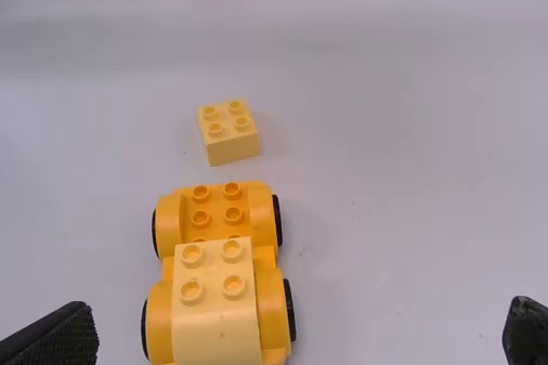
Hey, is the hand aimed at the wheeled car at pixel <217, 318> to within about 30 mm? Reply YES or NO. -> NO
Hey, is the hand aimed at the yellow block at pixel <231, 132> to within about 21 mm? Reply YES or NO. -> NO
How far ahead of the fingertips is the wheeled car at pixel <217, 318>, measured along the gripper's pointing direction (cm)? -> Approx. 4.8 cm
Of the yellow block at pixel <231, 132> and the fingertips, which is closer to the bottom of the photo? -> The fingertips
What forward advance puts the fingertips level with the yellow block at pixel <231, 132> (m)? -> Approx. 0.167 m
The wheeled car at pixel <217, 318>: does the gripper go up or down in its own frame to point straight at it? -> Down
